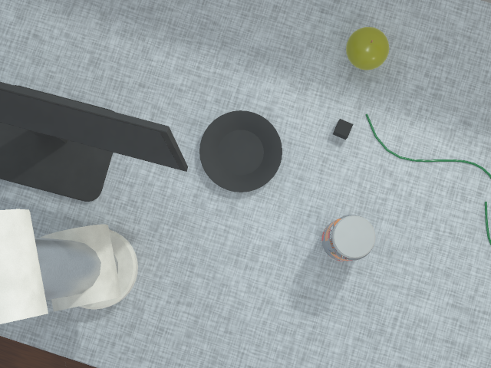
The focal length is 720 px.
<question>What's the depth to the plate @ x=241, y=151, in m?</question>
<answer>1.28</answer>
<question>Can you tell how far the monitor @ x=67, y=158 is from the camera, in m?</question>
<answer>1.27</answer>
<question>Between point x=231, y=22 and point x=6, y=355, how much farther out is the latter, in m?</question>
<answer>0.75</answer>
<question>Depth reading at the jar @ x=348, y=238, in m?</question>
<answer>1.13</answer>
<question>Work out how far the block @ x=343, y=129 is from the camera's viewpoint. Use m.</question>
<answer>1.26</answer>
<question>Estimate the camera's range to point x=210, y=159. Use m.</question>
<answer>1.27</answer>
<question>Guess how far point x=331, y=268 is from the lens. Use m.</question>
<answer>1.26</answer>
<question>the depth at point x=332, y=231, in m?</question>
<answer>1.15</answer>
